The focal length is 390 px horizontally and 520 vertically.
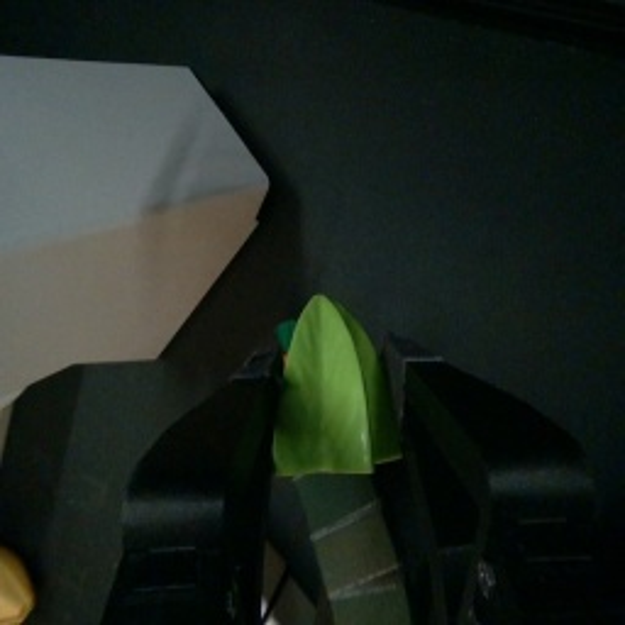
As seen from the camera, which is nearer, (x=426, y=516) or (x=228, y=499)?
(x=228, y=499)

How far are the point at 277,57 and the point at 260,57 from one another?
1.0cm

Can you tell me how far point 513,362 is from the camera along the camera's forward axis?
18.1 centimetres

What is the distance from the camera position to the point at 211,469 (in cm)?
7.4

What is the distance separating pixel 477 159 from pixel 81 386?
0.246m

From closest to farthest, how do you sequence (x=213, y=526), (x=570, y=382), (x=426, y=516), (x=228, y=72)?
1. (x=213, y=526)
2. (x=426, y=516)
3. (x=570, y=382)
4. (x=228, y=72)

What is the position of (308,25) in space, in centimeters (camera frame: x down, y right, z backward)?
(-11.9, -0.3, -21.2)

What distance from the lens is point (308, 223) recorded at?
20.6cm

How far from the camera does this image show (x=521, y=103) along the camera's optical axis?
18.5cm

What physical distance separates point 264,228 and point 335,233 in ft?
0.130

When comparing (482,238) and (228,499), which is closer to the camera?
(228,499)

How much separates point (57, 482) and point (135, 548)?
213mm

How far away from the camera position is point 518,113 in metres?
0.186

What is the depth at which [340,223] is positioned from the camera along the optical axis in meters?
0.203

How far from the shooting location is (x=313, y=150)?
0.208 m

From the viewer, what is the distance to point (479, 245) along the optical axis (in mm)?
187

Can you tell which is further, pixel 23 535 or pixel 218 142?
pixel 23 535

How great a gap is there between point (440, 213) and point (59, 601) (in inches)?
11.01

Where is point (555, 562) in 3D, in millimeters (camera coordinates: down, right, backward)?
(33, 42, -67)

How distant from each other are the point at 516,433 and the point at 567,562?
0.019m

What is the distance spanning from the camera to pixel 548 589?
6.4 cm

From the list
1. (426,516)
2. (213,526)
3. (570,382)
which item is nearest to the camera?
(213,526)

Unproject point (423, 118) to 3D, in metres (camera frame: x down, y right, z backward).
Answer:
(-0.074, 0.056, -0.196)
